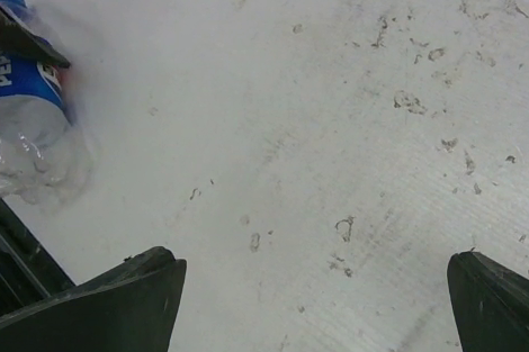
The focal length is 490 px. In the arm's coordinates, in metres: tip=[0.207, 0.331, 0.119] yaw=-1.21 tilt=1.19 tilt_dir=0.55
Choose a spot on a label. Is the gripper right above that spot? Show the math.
Label: pixel (17, 75)
Spot straight below the gripper: (416, 291)
Gap right in the picture ≈ -0.296 m
Gap up in the picture ≈ 0.174 m
Picture right, in the arm's axes = (cos(yaw), sin(yaw)) = (cos(-1.21), sin(-1.21)) = (0.353, -0.936)
Picture up, in the arm's axes = (-sin(yaw), cos(yaw)) = (0.936, 0.353)
Move = gap right × picture right + gap up × picture up = -0.296 × (0.353, -0.936) + 0.174 × (0.936, 0.353) = (0.058, 0.338) m
Goal = tip + move = (0.207, 0.331) + (0.058, 0.338) = (0.265, 0.669) m
Length of the move = √(0.058² + 0.338²) = 0.343 m
Lined up (within 0.02 m)? 0.343 ≥ 0.02, so no
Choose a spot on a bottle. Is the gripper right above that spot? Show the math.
Bottle: pixel (34, 155)
Spot straight below the gripper: (416, 291)
Gap right in the picture ≈ -0.306 m
Gap up in the picture ≈ 0.119 m
Picture right, in the arm's axes = (cos(yaw), sin(yaw)) = (cos(-1.21), sin(-1.21)) = (0.353, -0.936)
Picture up, in the arm's axes = (-sin(yaw), cos(yaw)) = (0.936, 0.353)
Move = gap right × picture right + gap up × picture up = -0.306 × (0.353, -0.936) + 0.119 × (0.936, 0.353) = (0.003, 0.328) m
Goal = tip + move = (0.207, 0.331) + (0.003, 0.328) = (0.210, 0.659) m
Length of the move = √(0.003² + 0.328²) = 0.328 m
Lined up (within 0.02 m)? 0.328 ≥ 0.02, so no
